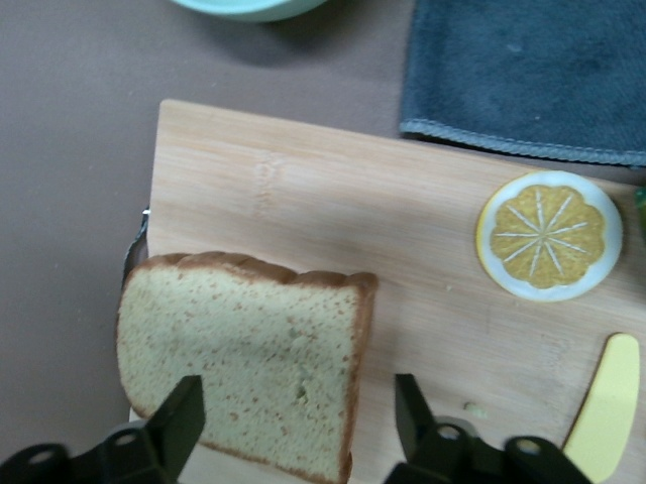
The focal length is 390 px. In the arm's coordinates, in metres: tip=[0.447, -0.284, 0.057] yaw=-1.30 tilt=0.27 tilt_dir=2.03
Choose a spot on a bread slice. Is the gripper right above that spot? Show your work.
Bread slice: at (273, 337)
Where the gripper would land: (320, 351)
Gap right in the picture ≈ -0.026 m
Gap up in the picture ≈ 0.005 m
Picture right, in the arm's axes = (cos(yaw), sin(yaw)) = (cos(-1.30), sin(-1.30)) = (0.267, -0.964)
Picture up, in the arm's axes = (-sin(yaw), cos(yaw)) = (0.964, 0.267)
Move = gap right × picture right + gap up × picture up = -0.026 × (0.267, -0.964) + 0.005 × (0.964, 0.267) = (-0.002, 0.026) m
Target = tip + move = (0.447, -0.284) + (-0.002, 0.026) = (0.445, -0.258) m
Distance to move = √((-0.002)² + 0.026²) = 0.026 m
Lined up (within 0.02 m)? 0.026 ≥ 0.02, so no
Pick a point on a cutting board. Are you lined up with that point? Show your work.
Cutting board: at (304, 197)
Where the gripper would land: (320, 351)
Gap right in the picture ≈ -0.012 m
Gap up in the picture ≈ 0.076 m
Picture right, in the arm's axes = (cos(yaw), sin(yaw)) = (cos(-1.30), sin(-1.30)) = (0.267, -0.964)
Picture up, in the arm's axes = (-sin(yaw), cos(yaw)) = (0.964, 0.267)
Move = gap right × picture right + gap up × picture up = -0.012 × (0.267, -0.964) + 0.076 × (0.964, 0.267) = (0.070, 0.032) m
Target = tip + move = (0.447, -0.284) + (0.070, 0.032) = (0.517, -0.252) m
Distance to move = √(0.070² + 0.032²) = 0.077 m
Lined up (within 0.02 m)? 0.077 ≥ 0.02, so no
